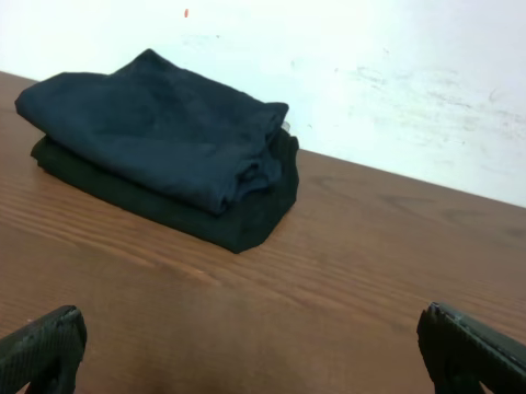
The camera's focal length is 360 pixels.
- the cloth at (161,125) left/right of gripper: Left.
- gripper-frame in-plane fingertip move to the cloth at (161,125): 11 cm left, then 4 cm down.
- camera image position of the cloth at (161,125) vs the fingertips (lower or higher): Higher.
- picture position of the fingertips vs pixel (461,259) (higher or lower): Lower.
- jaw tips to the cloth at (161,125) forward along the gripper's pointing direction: 35 cm.
